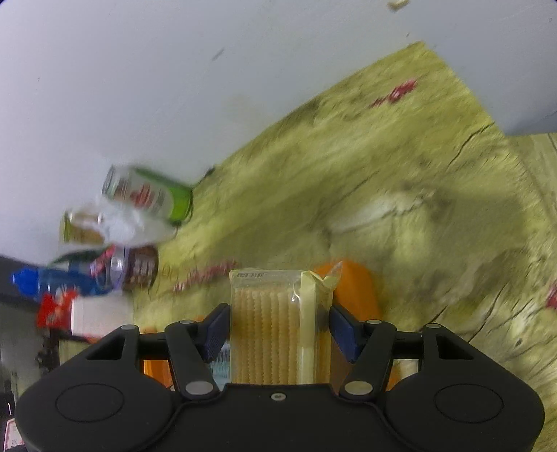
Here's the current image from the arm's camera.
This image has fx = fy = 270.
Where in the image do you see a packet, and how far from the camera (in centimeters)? (268, 334), 11.3 centimetres
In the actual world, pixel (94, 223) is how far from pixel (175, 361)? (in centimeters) 46.1
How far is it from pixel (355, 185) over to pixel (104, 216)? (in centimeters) 42.6
